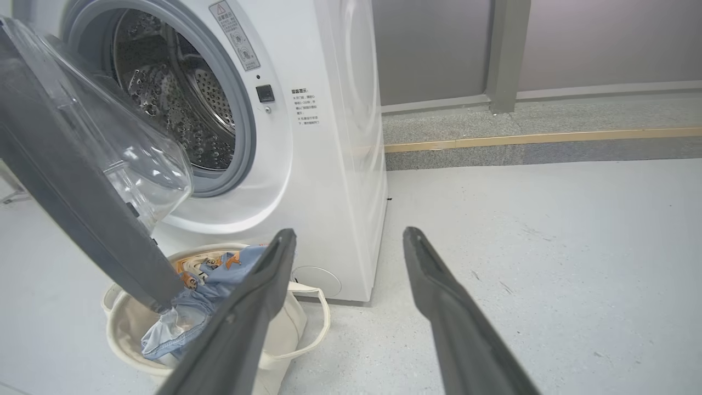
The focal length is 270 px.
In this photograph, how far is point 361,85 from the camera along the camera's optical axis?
1.693ft

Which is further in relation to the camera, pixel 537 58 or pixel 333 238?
pixel 537 58

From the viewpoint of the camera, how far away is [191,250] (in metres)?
0.565

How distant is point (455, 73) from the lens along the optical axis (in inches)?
46.76

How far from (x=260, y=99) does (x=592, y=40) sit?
1.326 meters

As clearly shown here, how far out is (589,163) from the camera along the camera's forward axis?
94.3cm

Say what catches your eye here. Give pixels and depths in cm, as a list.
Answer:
- washing machine (340, 136): 39.2 cm
- basket (126, 329): 46.3 cm
- clothes (192, 309): 44.6 cm

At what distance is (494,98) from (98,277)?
1625 millimetres

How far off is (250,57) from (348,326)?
1.767 feet

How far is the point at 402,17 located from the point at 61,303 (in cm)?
158.9

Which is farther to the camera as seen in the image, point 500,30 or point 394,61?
point 394,61

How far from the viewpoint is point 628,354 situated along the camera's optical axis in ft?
1.461

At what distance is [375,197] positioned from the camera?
685 mm

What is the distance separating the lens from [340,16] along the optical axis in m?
0.384

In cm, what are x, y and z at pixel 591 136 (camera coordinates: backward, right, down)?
(-90.0, 83.2, -20.7)

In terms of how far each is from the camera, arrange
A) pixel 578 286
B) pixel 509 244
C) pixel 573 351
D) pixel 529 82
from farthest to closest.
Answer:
pixel 529 82 → pixel 509 244 → pixel 578 286 → pixel 573 351

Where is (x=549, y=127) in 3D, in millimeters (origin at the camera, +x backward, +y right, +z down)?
(-967, 729, -253)

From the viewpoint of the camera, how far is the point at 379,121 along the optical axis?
0.740 m
